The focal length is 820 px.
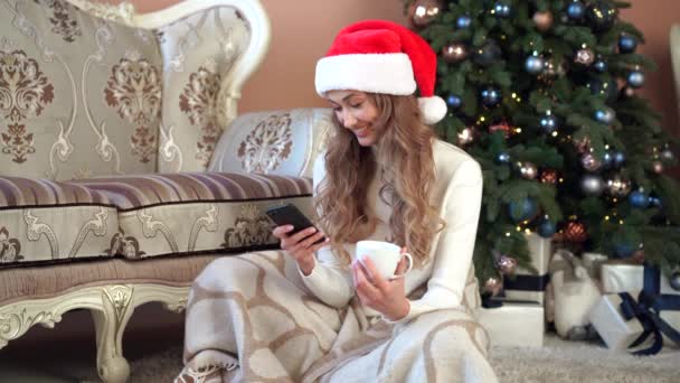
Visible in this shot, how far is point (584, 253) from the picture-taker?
2.53 metres

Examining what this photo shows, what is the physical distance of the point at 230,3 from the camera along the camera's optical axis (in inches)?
101

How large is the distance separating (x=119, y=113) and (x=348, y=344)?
127 centimetres

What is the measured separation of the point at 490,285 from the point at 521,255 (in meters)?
0.15

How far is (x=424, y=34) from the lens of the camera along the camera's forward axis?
98.8 inches

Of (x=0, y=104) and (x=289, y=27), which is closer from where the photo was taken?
(x=0, y=104)

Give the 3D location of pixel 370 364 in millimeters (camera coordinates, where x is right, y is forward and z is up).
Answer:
(47, 1234, -262)

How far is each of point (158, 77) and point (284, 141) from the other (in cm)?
58

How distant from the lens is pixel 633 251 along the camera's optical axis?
2.33 m

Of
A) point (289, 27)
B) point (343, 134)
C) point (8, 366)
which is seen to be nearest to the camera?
point (343, 134)

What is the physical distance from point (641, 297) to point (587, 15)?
2.81 ft

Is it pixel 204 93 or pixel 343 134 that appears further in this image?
pixel 204 93

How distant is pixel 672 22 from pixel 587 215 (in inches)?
49.3

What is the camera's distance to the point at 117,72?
7.84 ft

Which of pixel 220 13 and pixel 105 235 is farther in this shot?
pixel 220 13

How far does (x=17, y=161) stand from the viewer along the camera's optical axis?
216 centimetres

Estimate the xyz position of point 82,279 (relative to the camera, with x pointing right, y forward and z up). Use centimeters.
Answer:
(-52, 163, -18)

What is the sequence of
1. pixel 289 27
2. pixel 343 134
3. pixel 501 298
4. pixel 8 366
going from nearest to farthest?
pixel 343 134 < pixel 8 366 < pixel 501 298 < pixel 289 27

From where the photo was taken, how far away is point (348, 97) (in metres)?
1.46

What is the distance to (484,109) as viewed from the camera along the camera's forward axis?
2.51 m

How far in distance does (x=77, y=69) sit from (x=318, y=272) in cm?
120

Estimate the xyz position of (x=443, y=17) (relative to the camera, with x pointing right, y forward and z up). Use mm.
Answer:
(315, 2480, 529)

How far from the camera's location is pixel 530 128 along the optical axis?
246cm
